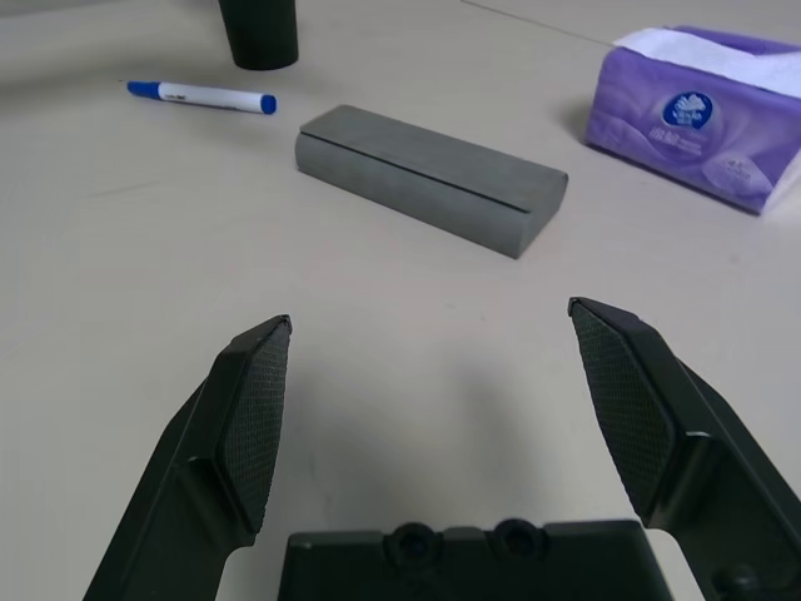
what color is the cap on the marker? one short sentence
The marker's cap is blue.

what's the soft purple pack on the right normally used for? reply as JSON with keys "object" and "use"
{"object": "pack of tissues", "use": "wiping hands, faces or small spills"}

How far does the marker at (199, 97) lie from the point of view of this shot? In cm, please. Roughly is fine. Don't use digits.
Thirty-nine centimetres

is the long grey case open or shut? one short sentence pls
The grey case is shut.

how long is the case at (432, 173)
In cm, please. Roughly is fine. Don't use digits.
Sixteen centimetres

